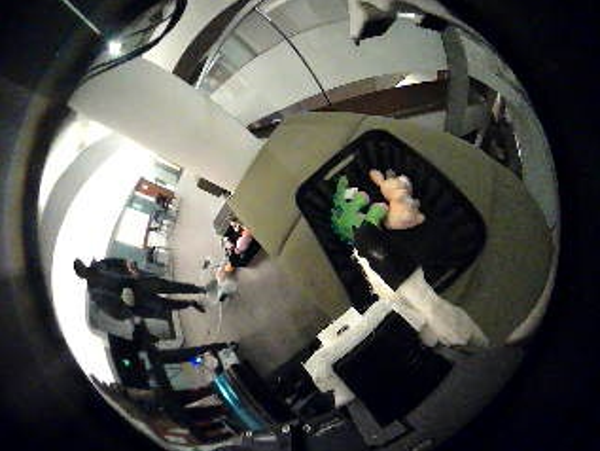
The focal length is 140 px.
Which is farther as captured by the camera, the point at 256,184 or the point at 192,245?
the point at 192,245

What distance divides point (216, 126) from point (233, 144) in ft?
0.654

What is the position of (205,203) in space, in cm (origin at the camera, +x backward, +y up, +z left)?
(-262.4, 44.9, 197.8)

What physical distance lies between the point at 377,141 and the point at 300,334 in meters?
1.177

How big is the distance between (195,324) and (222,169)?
8.260 ft

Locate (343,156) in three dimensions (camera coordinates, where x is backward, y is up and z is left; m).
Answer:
(-0.346, 0.183, -0.116)

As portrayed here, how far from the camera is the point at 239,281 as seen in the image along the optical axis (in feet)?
4.349

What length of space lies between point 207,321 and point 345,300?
2170 mm

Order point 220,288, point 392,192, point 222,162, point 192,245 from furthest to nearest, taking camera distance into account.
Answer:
point 192,245 > point 220,288 > point 222,162 > point 392,192

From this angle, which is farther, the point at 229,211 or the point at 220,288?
the point at 229,211

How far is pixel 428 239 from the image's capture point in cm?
28.4

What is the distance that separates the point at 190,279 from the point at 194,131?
8.823 feet

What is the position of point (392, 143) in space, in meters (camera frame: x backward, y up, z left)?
(-0.280, 0.202, -0.229)

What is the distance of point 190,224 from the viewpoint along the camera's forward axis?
9.527 feet

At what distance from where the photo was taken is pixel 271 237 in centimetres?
59.6

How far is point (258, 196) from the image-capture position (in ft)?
2.365

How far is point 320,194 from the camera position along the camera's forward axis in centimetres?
42.8

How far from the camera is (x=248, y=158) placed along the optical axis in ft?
3.544

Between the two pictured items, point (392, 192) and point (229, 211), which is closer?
point (392, 192)

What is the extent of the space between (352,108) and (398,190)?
171.98 inches

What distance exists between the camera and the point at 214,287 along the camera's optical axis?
1283 mm

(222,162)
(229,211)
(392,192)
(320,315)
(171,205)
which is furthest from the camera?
(171,205)

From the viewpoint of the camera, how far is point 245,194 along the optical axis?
0.804m
